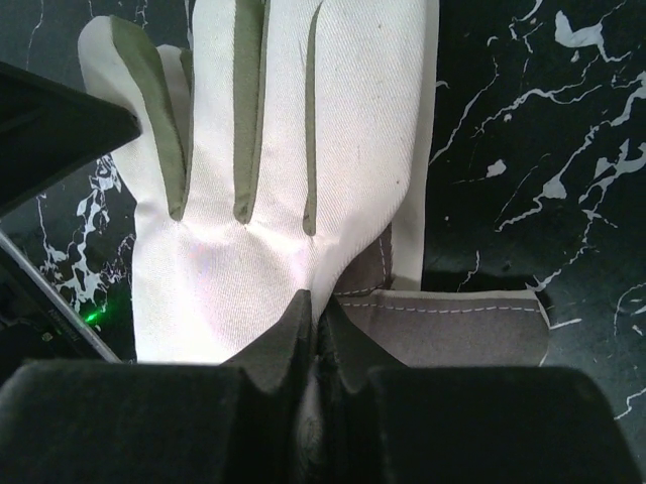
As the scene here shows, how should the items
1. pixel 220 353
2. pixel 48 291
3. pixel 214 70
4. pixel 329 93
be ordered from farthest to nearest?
pixel 48 291
pixel 220 353
pixel 214 70
pixel 329 93

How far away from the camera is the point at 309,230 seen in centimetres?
14.4

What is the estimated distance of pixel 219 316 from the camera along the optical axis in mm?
169

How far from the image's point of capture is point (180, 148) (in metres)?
0.169

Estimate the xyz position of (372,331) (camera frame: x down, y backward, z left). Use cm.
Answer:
(3.6, -16.8, -2.1)

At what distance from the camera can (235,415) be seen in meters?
0.031

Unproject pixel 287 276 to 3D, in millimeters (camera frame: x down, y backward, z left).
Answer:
(12, -155, 14)

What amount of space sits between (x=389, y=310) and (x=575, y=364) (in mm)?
75

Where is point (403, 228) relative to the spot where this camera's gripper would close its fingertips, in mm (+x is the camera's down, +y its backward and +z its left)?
(-27, -13, -35)

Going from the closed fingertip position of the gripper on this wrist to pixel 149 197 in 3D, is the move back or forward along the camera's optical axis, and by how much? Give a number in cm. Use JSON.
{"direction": "forward", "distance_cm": 2.6}

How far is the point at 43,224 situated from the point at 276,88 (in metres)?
0.239

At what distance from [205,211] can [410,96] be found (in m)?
0.094

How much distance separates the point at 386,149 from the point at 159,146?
100 mm

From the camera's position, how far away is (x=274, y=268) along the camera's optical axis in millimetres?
156

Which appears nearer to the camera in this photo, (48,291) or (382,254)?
(382,254)

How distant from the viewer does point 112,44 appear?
150 mm

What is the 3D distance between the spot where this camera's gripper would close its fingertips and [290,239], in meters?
0.024

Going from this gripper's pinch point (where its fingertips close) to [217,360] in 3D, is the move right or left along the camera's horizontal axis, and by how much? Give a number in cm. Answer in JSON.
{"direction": "left", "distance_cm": 4.5}

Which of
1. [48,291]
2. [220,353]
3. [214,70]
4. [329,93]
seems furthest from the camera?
[48,291]

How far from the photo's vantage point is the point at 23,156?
0.140 m

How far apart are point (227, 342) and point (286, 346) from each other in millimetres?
88

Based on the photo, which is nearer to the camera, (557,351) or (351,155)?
(351,155)

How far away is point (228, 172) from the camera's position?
0.515 feet

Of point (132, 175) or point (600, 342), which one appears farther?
point (132, 175)

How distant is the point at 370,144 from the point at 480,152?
52mm

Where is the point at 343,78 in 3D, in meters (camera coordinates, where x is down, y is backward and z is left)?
(-0.051, -0.119, -0.006)

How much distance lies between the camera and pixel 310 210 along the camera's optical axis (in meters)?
0.139
